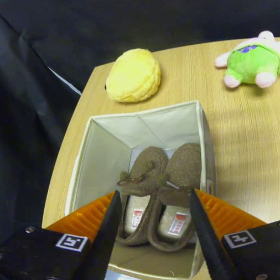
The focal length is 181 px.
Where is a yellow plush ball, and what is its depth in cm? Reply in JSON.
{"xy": [134, 76], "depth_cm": 42.7}
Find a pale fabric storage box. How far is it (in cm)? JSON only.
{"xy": [105, 139], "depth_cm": 30.8}
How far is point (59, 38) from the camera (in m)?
0.69
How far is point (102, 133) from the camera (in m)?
0.30
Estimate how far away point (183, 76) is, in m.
0.51
